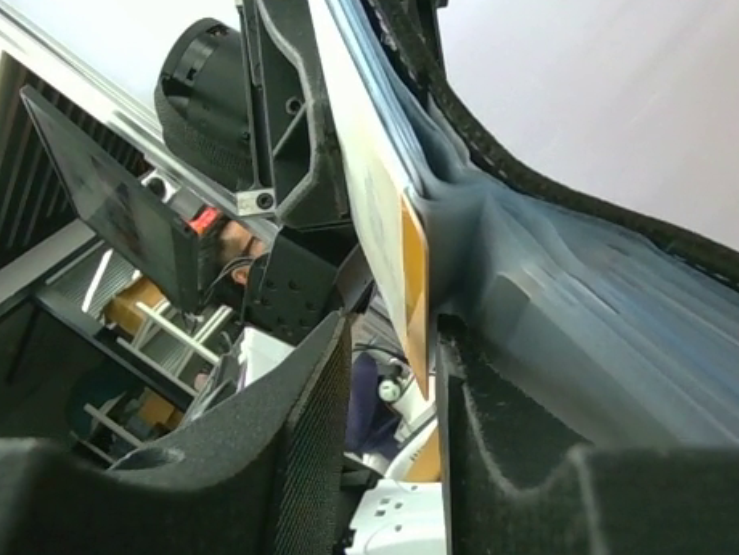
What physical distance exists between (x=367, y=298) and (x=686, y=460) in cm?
36.1

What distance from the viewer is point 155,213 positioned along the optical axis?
0.65 meters

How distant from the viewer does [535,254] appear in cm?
12.2

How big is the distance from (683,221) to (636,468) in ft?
2.14

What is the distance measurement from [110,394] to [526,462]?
480.4 centimetres

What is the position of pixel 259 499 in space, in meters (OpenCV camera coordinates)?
(-0.010, 0.021, 0.068)

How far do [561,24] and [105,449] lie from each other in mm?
4459

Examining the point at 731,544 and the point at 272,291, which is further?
the point at 272,291

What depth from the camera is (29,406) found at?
14.422ft

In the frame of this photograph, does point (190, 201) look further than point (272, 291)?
Yes

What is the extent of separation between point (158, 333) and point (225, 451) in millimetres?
4517

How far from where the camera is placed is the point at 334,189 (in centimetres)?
19.4

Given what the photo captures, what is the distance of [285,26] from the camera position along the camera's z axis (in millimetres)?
213

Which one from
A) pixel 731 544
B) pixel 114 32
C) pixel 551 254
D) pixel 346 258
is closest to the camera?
pixel 731 544

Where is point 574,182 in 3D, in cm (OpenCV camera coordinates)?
(19.5, -9.0, 64.0)

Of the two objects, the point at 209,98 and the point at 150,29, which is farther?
the point at 150,29

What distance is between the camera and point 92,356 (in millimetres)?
4563

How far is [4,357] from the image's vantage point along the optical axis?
173.78 inches

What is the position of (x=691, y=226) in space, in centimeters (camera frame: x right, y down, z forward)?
(30.1, -4.8, 62.0)

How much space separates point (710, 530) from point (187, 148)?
0.34 m

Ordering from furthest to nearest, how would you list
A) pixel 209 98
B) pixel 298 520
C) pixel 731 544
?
pixel 209 98, pixel 298 520, pixel 731 544

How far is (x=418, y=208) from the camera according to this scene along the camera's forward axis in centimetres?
12.6

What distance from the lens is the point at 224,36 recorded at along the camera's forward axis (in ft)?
1.02
